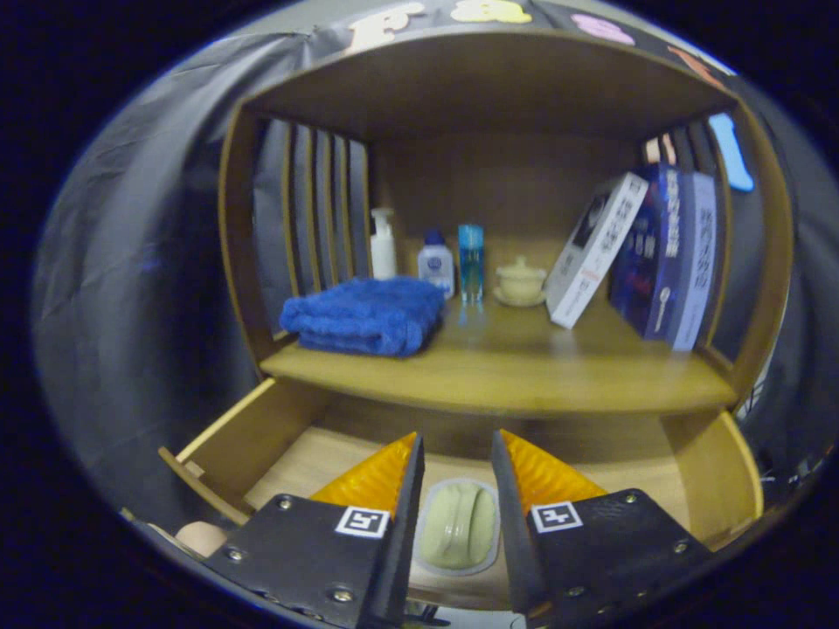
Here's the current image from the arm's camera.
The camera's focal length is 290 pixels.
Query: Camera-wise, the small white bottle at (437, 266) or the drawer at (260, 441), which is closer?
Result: the drawer
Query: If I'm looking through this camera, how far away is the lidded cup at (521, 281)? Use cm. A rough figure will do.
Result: 41 cm
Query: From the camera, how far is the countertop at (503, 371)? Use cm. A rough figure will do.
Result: 27 cm
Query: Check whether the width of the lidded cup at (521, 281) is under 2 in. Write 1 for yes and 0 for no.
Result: 0
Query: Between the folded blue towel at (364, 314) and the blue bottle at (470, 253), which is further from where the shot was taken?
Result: the blue bottle
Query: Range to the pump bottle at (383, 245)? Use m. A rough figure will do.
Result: 0.46 m
